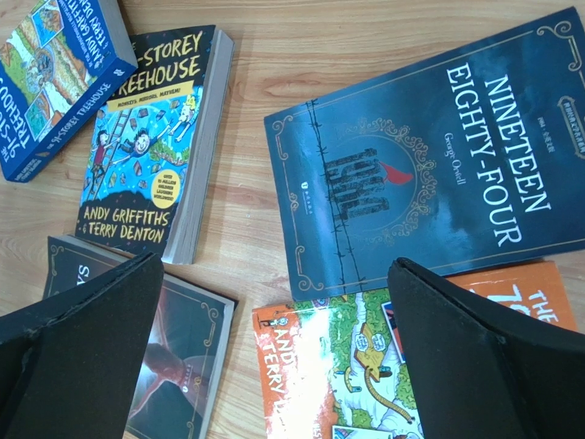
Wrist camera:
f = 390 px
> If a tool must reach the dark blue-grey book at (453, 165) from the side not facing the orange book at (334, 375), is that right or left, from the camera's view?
right
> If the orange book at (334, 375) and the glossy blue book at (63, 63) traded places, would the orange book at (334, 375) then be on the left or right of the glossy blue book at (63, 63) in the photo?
left
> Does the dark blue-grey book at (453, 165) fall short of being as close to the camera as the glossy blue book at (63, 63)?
no
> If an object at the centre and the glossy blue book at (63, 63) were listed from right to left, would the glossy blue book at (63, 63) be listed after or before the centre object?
after
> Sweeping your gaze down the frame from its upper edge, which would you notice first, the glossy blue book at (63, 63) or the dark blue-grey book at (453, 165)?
the glossy blue book
